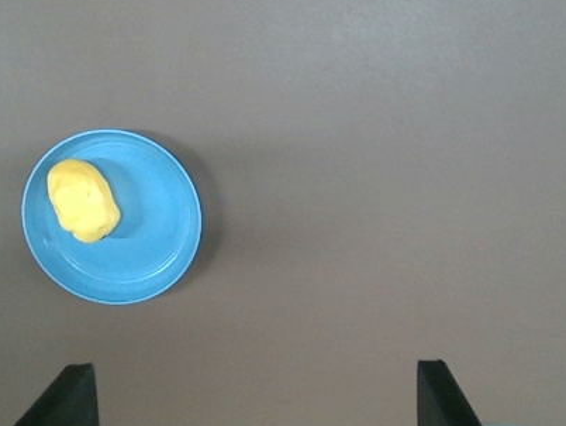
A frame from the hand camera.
| estimated depth of pixel <390, 116> | 593 millimeters |
| estimated depth of pixel <554, 270> | 634 millimeters |
| estimated depth of pixel <156, 30> | 574 millimeters |
| estimated depth of pixel <532, 330> | 653 millimeters |
| estimated depth of pixel <538, 52> | 573 millimeters |
| estimated depth of pixel <331, 272> | 639 millimeters |
| pixel <458, 10> depth from viewpoint | 564 millimeters |
| real distance pixel <458, 10> to pixel <538, 52> | 100 millimeters |
